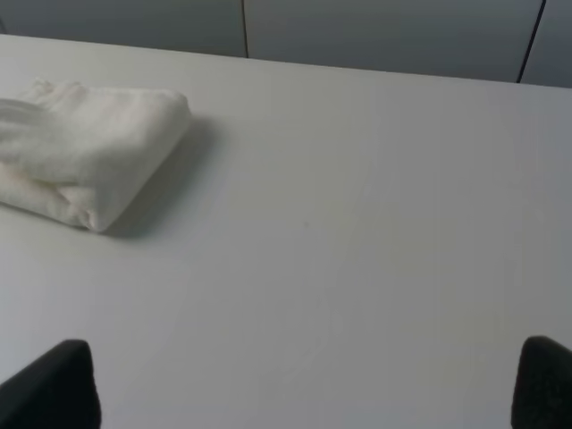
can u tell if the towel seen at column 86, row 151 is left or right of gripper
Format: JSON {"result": "left"}
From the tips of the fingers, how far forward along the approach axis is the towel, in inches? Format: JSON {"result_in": 14.0}
